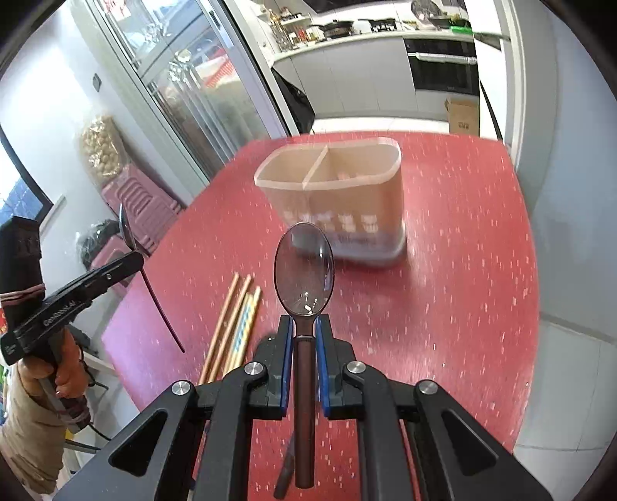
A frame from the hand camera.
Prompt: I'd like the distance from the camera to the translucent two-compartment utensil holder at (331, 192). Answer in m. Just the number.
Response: 0.213

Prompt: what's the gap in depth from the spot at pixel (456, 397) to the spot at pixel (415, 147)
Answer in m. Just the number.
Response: 0.235

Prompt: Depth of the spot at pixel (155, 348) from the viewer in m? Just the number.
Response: 0.321

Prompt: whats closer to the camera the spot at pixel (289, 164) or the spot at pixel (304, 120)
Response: spot at pixel (289, 164)

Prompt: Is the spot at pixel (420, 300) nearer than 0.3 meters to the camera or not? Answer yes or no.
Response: yes

